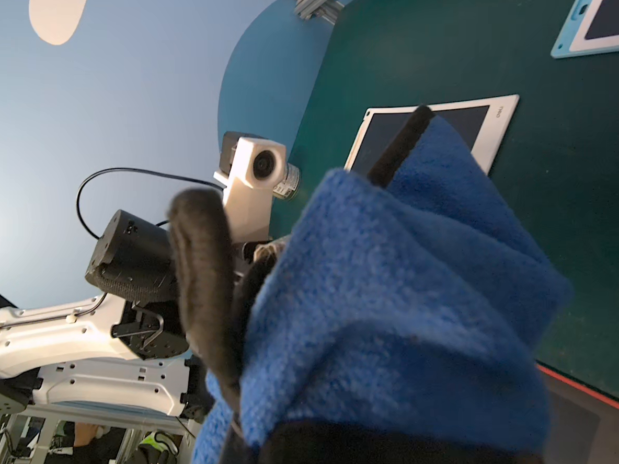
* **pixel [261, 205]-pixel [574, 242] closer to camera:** Pixel [261, 205].
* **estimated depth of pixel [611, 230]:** 30 cm.
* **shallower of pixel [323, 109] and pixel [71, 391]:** Pixel [71, 391].
